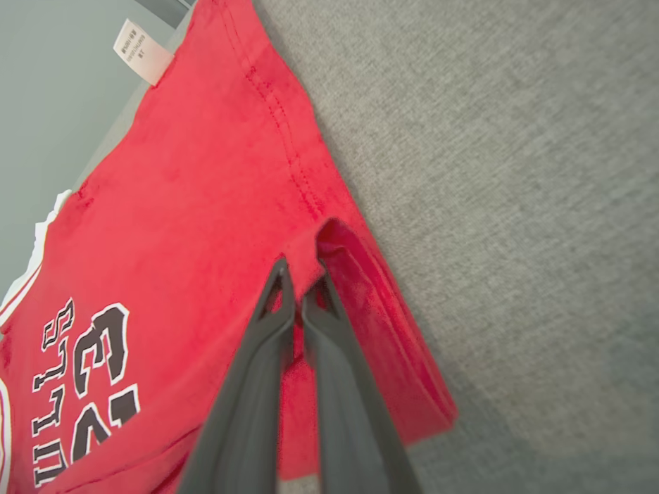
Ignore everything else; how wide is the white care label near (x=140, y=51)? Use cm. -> Approx. 2.3 cm.
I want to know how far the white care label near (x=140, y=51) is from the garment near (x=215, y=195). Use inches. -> Approx. 4.8 in.
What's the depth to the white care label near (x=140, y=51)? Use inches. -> Approx. 8.3 in.
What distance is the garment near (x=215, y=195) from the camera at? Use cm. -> Approx. 16.0 cm.
